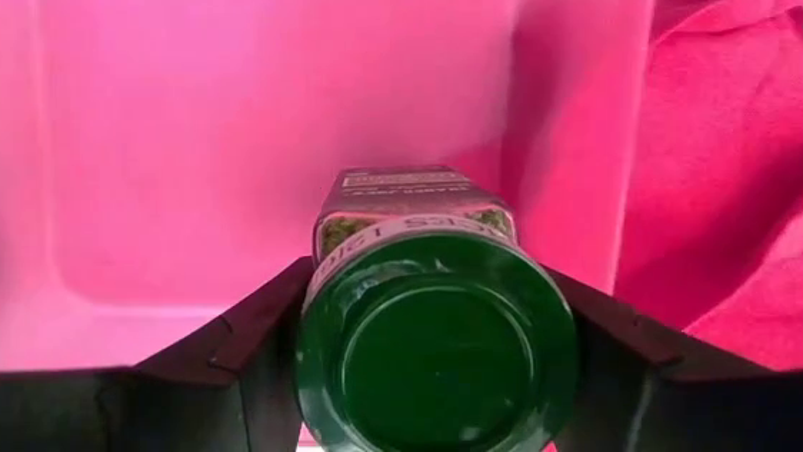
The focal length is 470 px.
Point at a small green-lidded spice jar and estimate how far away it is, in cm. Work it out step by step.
Position in the image: (439, 338)
Edge pixels: (303, 308), (569, 308)
Apparent size = 569 − 303 = 266 px
Actual size ≈ 4.1 cm
Distance = focal length × actual size / apparent size = 470 × 4.1 / 266 = 7.2 cm
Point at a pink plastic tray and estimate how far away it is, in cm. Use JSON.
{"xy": [156, 79], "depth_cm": 16.5}
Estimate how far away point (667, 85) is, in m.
0.148
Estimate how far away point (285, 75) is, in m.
0.169
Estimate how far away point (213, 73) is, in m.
0.166
